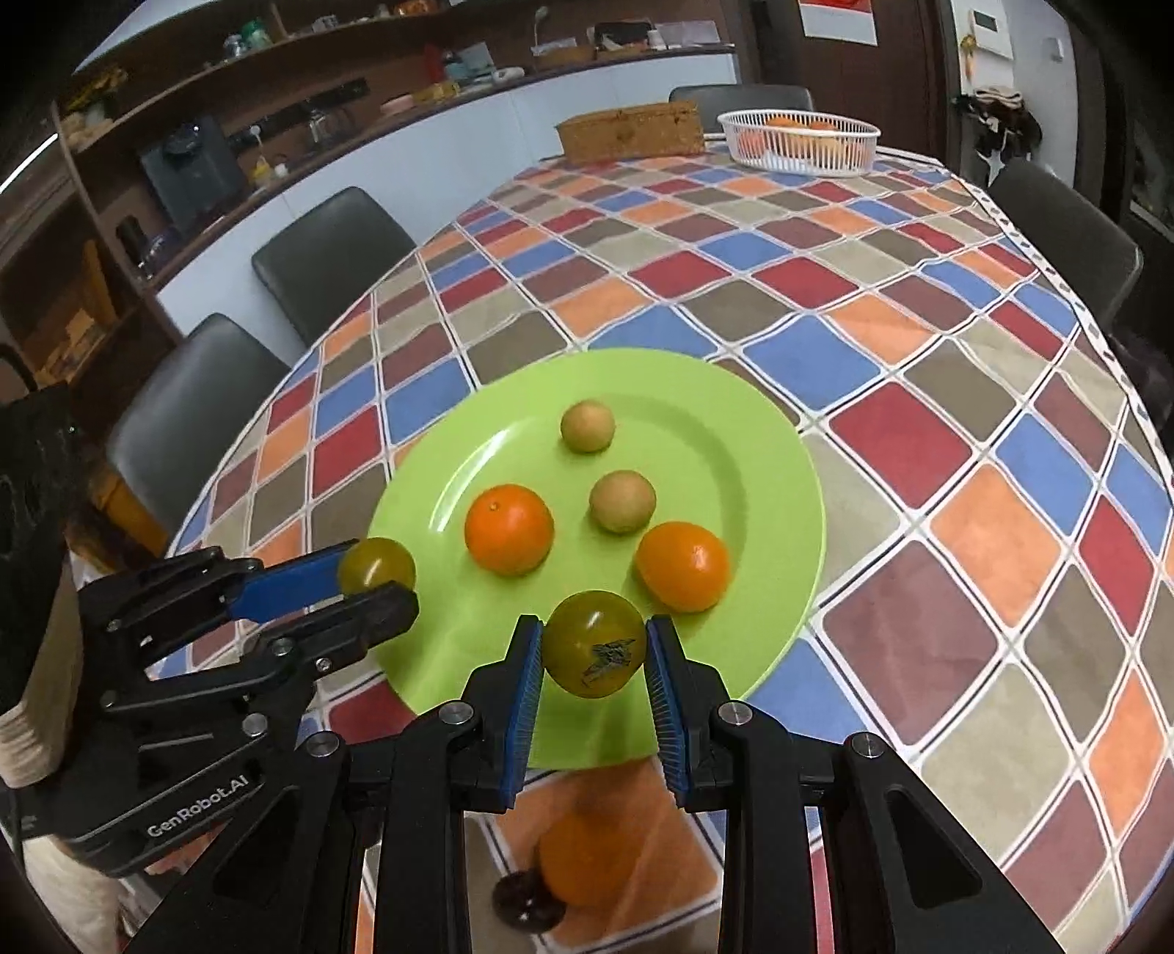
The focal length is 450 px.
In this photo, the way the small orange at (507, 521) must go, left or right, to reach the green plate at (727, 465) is right.
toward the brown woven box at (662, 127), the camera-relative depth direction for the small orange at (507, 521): farther
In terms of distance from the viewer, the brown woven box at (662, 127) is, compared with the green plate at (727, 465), farther.
